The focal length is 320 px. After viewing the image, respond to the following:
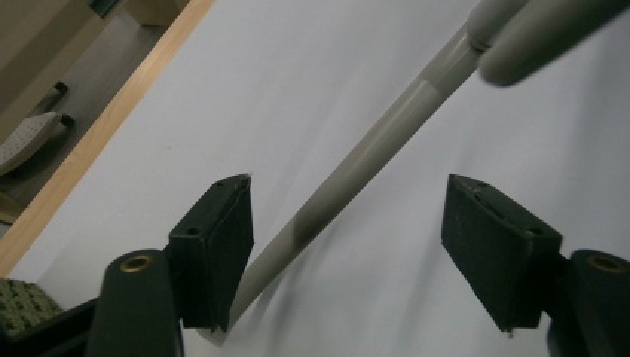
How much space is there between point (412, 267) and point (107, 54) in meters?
2.117

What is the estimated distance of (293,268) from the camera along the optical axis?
0.739ft

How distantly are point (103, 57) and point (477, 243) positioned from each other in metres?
2.196

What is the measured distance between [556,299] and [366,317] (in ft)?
0.474

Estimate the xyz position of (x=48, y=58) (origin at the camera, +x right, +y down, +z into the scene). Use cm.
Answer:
(-92.2, -41.2, 110.3)

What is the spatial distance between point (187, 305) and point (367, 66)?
0.264 meters

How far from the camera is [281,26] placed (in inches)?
14.26

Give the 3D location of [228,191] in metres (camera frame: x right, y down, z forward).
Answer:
(-0.025, 0.004, 0.092)

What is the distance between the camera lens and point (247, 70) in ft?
1.129

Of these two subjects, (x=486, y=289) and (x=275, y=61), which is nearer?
(x=486, y=289)

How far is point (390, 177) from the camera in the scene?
234mm

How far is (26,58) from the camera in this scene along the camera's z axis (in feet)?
3.462

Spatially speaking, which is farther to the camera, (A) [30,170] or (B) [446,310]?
(A) [30,170]

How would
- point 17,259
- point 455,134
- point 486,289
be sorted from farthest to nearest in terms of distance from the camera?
point 17,259 → point 455,134 → point 486,289

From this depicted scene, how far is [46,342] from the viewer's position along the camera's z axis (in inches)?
2.39

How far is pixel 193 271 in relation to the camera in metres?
0.072

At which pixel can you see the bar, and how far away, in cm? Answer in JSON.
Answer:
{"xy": [387, 134], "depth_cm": 9.8}

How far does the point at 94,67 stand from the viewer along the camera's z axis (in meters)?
1.748
